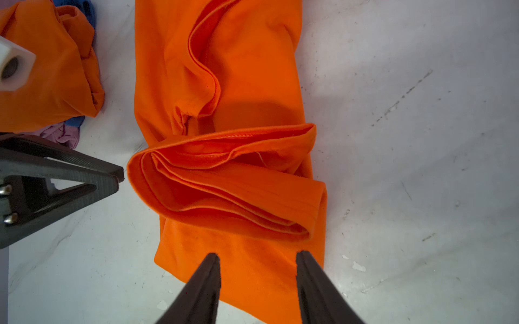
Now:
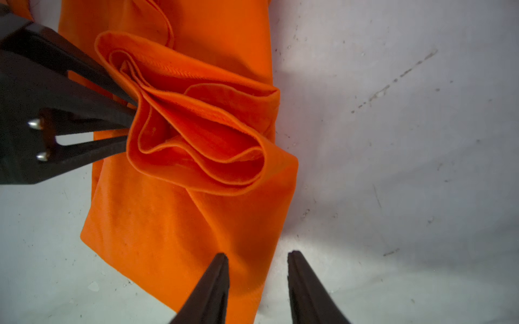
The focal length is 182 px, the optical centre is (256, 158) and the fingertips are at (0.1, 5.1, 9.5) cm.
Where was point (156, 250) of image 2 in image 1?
[227, 265]
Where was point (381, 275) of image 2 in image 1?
[423, 258]
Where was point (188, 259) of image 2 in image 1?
[258, 267]
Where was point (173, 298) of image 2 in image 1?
[248, 303]
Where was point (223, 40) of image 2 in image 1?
[261, 90]
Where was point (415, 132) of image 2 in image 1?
[428, 134]
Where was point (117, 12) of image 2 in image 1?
[174, 85]
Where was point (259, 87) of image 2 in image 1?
[297, 128]
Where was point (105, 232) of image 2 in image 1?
[178, 256]
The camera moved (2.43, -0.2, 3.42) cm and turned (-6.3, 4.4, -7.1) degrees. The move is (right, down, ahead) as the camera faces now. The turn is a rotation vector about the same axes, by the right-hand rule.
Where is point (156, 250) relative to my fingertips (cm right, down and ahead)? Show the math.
Match in image 1: (227, 265)
Lens distortion: small
With the camera's turn undone = (227, 265) rotated by (6.3, -4.4, 7.1) degrees = (203, 236)
Shift in x = 203 - 156 = 47 px
Pixels from centre = 203 - 256 = -53 px
Depth = (focal length * move right - pixels from centre * move ahead) / shift = (182 * 2.43 - (-53) * 3.42) / 47 = (442.26 - (-181.26)) / 47 = 623.52 / 47 = 13.3 cm
Right of the camera ≈ -7.3 cm
Down from the camera ≈ 6.3 cm
Offset = (right, down, depth) - fingertips = (-7.3, 6.3, 13.3) - (0.1, 5.1, 9.5) = (-7.4, 1.2, 3.8) cm
Would closing now pinch that exact spot? no
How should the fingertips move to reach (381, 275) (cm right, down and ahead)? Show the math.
Match in image 1: (423, 258)
Lens distortion: small
With the camera's turn undone = (423, 258) rotated by (6.3, -4.4, 7.1) degrees = (380, 245)
Shift in y = 245 - 275 = -30 px
Pixels from centre = 245 - 158 = 87 px
Depth = (focal length * move down - pixels from centre * move ahead) / shift = (182 * (-0.2) - 87 * 3.42) / (-30) = (-36.4 - 297.54) / (-30) = -333.94 / (-30) = 11.1 cm
Right of the camera ≈ 7.6 cm
Down from the camera ≈ 6.7 cm
Offset = (right, down, depth) - fingertips = (7.6, 6.7, 11.1) - (0.1, 5.1, 9.5) = (7.5, 1.6, 1.6) cm
Would closing now pinch that exact spot? no
